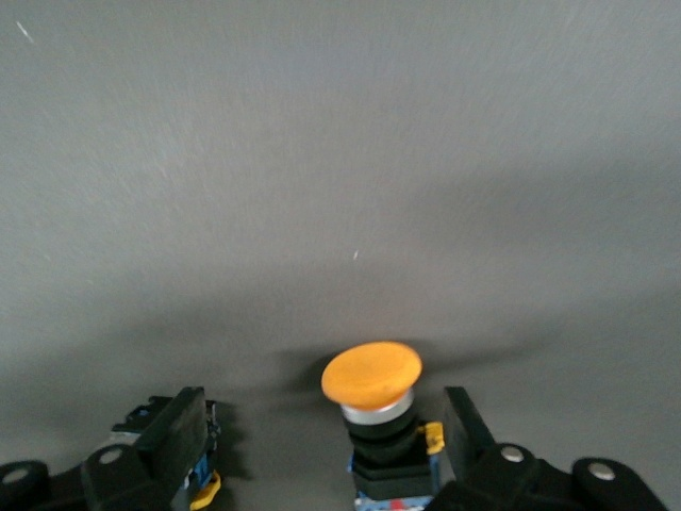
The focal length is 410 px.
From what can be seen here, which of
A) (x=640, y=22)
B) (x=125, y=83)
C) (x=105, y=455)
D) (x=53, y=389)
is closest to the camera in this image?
(x=105, y=455)

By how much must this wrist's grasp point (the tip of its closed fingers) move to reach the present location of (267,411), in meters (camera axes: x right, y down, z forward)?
(-0.025, 0.014, 0.031)

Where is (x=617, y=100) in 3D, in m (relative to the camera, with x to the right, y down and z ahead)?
(0.101, -0.058, 0.150)

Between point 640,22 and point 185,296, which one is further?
point 185,296

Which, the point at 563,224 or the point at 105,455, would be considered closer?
the point at 105,455

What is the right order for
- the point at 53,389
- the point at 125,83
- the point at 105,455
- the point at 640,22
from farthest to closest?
the point at 53,389 > the point at 125,83 > the point at 640,22 > the point at 105,455

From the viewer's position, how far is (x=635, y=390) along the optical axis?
17.1cm

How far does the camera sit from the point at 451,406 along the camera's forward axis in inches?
5.39

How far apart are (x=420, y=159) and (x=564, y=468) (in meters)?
0.152

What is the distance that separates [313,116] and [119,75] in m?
0.084

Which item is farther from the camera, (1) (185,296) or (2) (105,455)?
(1) (185,296)

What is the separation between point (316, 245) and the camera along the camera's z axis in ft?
0.575

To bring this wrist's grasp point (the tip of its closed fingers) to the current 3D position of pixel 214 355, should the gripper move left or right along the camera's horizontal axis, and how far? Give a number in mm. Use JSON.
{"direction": "left", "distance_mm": 50}

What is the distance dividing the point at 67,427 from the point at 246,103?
0.617 feet

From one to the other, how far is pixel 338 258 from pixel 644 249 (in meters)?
0.121

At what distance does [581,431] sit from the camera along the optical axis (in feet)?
0.583

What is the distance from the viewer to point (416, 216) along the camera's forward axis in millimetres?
168

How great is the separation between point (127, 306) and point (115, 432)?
0.056 metres

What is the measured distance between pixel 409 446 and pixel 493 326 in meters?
0.060

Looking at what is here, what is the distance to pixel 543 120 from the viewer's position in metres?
0.155

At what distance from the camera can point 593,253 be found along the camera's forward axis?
162mm

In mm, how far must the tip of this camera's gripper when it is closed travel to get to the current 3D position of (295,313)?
41

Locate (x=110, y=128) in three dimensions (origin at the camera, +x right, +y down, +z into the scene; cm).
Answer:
(-10.0, -5.5, 17.6)

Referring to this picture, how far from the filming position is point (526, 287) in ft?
0.551

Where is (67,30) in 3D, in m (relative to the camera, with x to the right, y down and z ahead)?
(-0.115, -0.094, 0.169)

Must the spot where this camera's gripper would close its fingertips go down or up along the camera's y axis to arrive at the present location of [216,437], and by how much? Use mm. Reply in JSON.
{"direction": "down", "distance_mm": 29}

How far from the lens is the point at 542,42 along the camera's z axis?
0.490 ft
